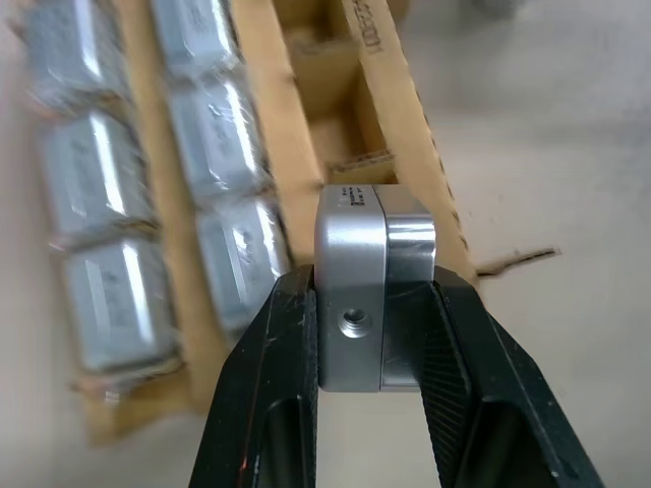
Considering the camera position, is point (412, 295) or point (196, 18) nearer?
point (412, 295)

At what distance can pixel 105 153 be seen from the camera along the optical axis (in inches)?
5.28

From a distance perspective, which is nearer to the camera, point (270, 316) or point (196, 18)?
point (270, 316)

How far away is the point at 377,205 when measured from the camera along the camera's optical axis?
8.4 cm

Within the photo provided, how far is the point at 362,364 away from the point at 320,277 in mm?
22

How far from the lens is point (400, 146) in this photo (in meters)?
0.147

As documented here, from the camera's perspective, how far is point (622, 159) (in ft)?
0.617

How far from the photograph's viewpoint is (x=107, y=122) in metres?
0.137

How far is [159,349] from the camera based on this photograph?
12.7cm

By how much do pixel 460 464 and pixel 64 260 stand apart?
12.9 cm

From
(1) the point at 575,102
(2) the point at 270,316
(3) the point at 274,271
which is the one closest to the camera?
(2) the point at 270,316

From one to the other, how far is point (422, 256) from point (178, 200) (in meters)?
0.094

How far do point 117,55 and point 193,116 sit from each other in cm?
4.4

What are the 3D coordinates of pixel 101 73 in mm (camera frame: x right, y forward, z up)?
(-80, 139, 61)

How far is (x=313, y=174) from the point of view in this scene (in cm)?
14.1

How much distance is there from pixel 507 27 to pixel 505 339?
0.624ft

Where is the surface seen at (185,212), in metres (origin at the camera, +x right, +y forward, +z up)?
(-0.049, 0.137, 0.011)

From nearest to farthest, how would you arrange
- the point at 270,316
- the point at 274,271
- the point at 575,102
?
the point at 270,316 < the point at 274,271 < the point at 575,102

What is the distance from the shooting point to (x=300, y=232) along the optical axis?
138mm

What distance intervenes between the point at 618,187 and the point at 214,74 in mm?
184

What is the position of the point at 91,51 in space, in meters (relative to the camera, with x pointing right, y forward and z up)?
(-0.084, 0.139, 0.069)

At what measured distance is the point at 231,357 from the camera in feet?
0.218

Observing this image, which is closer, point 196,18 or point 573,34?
point 196,18
